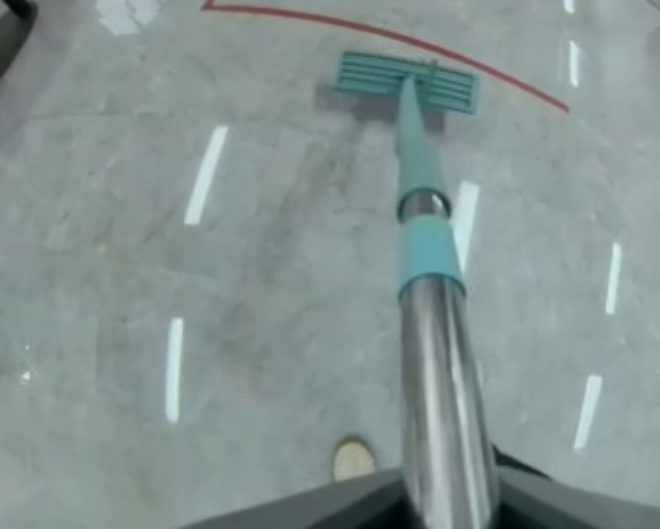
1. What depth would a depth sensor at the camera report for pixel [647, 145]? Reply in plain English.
Pixel [647, 145] sits 71.6 centimeters from the camera.
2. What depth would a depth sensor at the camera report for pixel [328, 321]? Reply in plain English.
Pixel [328, 321] sits 68.1 centimeters from the camera.
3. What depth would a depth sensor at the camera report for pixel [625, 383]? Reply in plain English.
Pixel [625, 383] sits 59.8 centimeters from the camera.
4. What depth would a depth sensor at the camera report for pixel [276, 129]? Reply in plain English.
Pixel [276, 129] sits 73.5 centimeters from the camera.
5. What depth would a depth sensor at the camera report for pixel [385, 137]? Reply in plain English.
Pixel [385, 137] sits 72.9 centimeters from the camera.
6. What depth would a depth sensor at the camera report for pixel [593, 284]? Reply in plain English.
Pixel [593, 284] sits 65.5 centimeters from the camera.
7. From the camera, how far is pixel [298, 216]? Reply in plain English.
From where the picture was taken, pixel [298, 216] is about 71.0 centimeters away.
